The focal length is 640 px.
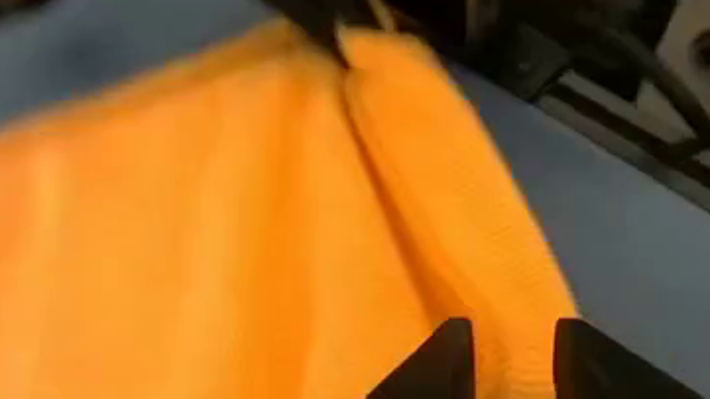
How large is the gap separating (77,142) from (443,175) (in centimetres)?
12.8

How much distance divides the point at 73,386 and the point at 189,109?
9.7 cm

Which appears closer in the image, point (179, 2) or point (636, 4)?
point (636, 4)

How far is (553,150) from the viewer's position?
0.194 meters

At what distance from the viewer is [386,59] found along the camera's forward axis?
209 millimetres

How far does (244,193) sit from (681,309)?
0.436 feet

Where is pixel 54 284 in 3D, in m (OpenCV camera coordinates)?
(-0.088, 0.026, 0.203)

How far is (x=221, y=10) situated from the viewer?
0.846ft

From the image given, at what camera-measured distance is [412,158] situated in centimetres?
18.7

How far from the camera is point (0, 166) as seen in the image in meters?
0.231

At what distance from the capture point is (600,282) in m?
0.166

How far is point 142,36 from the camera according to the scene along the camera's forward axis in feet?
0.842

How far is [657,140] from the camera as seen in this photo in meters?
0.184

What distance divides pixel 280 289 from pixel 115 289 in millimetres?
50

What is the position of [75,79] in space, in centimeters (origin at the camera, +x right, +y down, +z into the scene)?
(-9.9, -4.2, 24.9)

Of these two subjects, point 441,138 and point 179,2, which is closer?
point 441,138

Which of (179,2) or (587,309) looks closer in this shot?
(587,309)

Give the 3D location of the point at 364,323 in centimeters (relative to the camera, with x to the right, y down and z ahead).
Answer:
(0.3, 3.3, 17.2)

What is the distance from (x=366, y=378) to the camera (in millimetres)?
163

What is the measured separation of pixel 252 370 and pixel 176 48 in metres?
0.132

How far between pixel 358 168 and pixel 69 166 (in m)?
0.098
